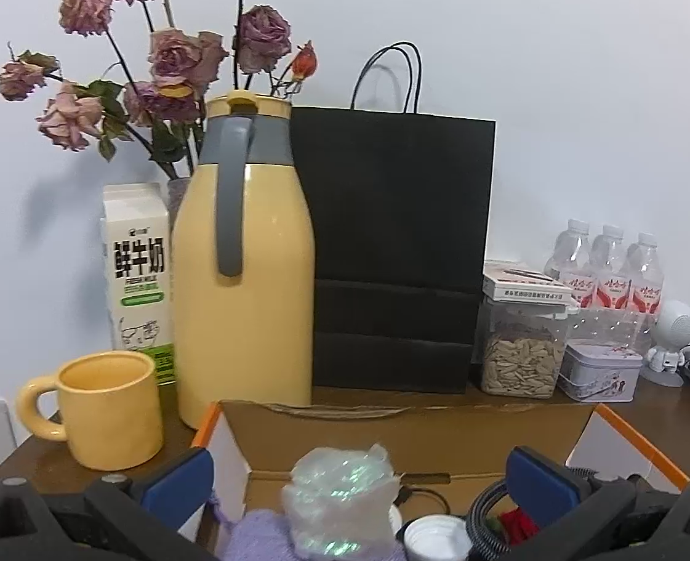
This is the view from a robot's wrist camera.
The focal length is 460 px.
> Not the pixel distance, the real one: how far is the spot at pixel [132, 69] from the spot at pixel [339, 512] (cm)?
66.5 centimeters.
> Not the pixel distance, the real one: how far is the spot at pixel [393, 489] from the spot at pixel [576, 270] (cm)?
51.1 centimeters.
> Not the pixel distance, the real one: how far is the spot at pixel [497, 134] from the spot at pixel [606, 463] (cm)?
45.7 centimeters.
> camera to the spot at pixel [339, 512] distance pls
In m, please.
0.186 meters.
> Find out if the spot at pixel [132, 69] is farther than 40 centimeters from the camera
Yes.
